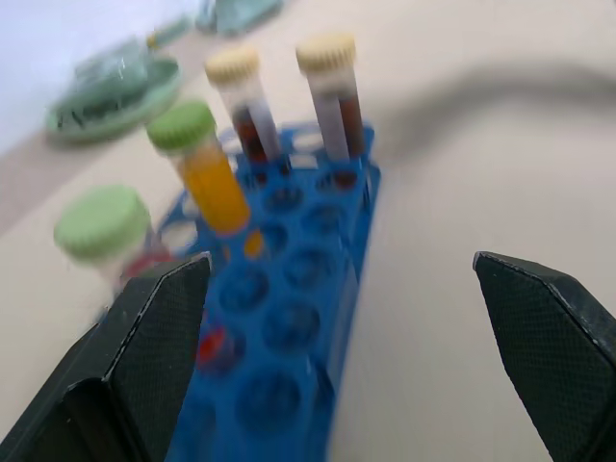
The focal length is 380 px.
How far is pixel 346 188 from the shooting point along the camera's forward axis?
0.781 ft

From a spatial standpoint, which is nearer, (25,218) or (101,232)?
(101,232)

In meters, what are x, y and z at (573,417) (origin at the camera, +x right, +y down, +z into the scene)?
(0.046, 0.032, 0.066)

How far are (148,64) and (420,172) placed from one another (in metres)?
0.415

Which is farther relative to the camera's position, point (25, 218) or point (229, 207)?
point (25, 218)

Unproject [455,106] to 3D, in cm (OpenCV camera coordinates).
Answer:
(13.4, -11.5, 34.2)

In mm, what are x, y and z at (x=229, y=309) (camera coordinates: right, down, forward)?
(-40, 39, 193)

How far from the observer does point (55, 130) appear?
48.1 cm

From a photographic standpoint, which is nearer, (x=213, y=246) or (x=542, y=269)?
(x=542, y=269)

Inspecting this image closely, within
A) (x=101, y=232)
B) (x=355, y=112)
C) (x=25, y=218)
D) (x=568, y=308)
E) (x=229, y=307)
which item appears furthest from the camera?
(x=25, y=218)

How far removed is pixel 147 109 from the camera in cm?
48.2

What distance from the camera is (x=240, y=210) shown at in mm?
228

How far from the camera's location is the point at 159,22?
70.3 centimetres

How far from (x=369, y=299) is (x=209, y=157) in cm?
12.2

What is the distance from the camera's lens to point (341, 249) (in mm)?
202

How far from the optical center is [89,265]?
0.143 m

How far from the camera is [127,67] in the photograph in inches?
18.79

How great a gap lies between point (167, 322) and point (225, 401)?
99 mm

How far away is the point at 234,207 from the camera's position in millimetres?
224

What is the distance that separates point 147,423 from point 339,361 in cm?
13.7

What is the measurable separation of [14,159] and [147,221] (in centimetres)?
49.6

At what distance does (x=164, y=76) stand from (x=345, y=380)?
50.5 centimetres

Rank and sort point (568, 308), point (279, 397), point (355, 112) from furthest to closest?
point (355, 112) → point (279, 397) → point (568, 308)
